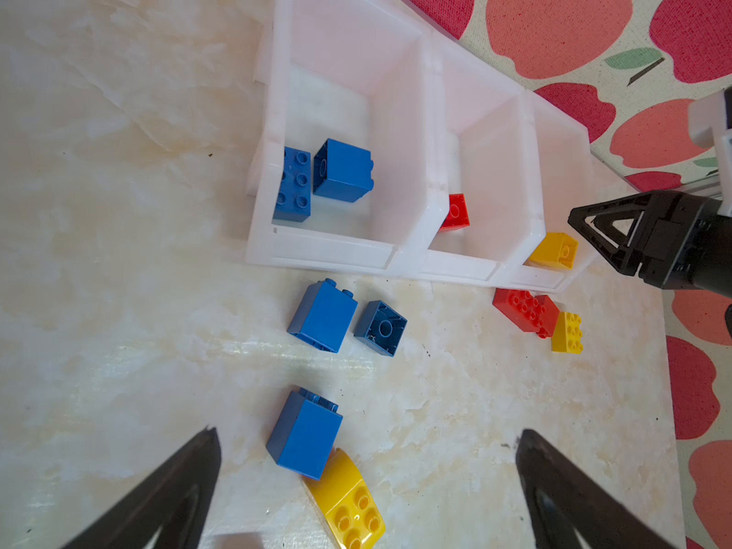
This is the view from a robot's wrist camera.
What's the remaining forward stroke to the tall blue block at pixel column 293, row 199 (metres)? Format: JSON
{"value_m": 0.159}
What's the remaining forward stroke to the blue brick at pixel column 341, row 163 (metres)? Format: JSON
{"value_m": 0.181}
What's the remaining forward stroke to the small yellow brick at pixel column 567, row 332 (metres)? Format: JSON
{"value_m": 0.243}
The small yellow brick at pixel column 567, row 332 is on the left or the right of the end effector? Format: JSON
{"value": "right"}
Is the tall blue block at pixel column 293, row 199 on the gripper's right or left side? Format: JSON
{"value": "left"}
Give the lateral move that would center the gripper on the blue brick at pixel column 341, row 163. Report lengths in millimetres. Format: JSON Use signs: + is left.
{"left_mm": 20}
